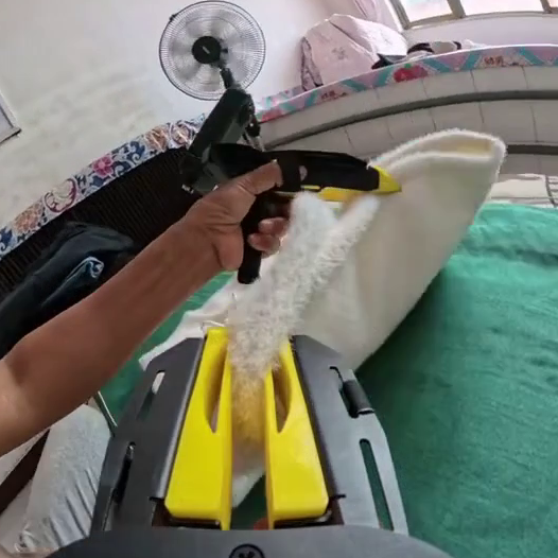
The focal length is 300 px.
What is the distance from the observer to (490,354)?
0.295 metres

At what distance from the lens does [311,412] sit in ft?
0.252

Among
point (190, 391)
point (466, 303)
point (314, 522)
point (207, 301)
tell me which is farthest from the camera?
point (207, 301)

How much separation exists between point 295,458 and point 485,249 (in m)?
0.520

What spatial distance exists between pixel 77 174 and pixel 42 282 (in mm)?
701

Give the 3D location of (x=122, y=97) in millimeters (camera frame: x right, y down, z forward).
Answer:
(-755, -953, 1252)

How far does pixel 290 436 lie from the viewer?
6.9 cm

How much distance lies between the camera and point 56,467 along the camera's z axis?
0.349 metres

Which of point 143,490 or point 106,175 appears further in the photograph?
point 106,175

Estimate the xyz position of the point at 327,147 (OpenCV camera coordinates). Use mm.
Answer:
(262, -706, 1538)

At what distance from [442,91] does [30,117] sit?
176.4 centimetres

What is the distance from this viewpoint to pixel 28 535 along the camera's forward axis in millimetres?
262

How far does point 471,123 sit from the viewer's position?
1049 millimetres

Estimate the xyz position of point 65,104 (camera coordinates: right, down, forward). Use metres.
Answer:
(-0.960, -0.868, 1.063)

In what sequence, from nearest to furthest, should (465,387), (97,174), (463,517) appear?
1. (463,517)
2. (465,387)
3. (97,174)

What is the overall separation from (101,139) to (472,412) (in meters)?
1.628

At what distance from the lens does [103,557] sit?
32 millimetres

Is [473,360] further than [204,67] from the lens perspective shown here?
No

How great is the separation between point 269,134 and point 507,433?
178.3 cm

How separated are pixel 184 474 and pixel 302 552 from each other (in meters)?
0.033

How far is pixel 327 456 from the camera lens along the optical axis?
64 mm

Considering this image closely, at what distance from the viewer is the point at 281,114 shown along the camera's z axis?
1.544 m

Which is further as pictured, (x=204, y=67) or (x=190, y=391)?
(x=204, y=67)
